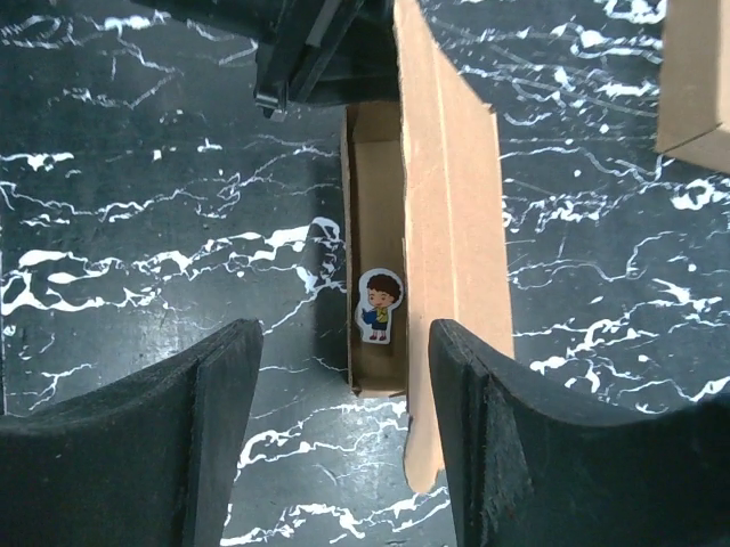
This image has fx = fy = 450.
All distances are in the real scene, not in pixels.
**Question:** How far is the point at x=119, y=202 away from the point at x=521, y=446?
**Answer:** Roughly 303 mm.

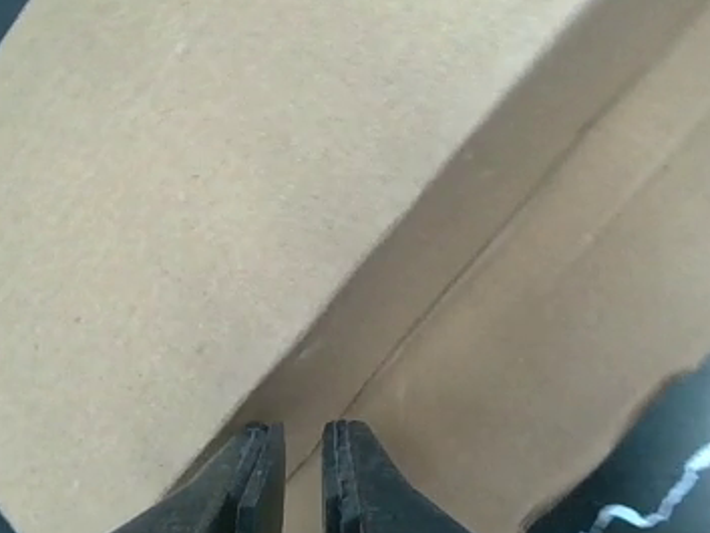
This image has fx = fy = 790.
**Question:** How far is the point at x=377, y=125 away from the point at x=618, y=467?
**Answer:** Roughly 88 mm.

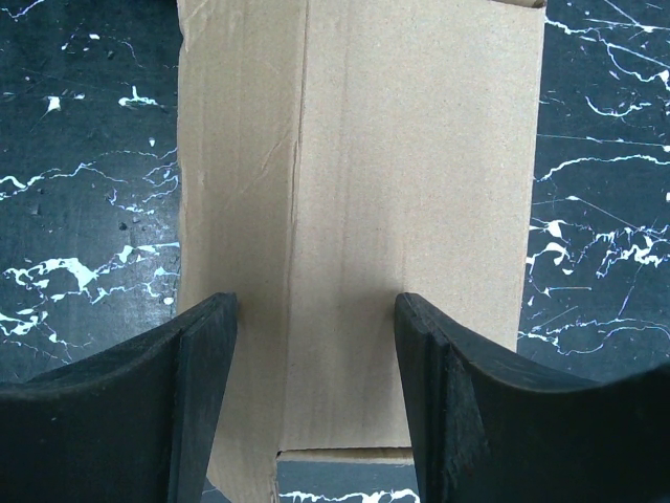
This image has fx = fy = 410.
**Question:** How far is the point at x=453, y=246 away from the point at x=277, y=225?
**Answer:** Roughly 65 mm.

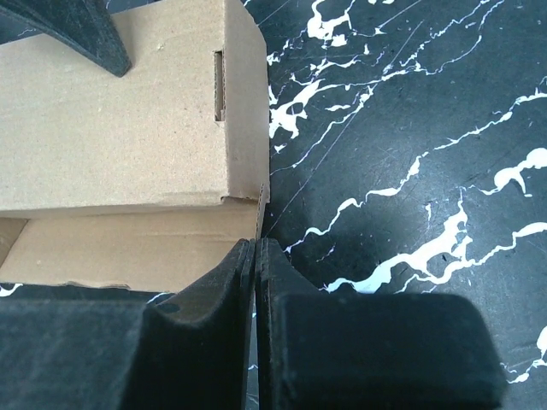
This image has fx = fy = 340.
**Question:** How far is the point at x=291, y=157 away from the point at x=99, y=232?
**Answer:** Roughly 124 mm.

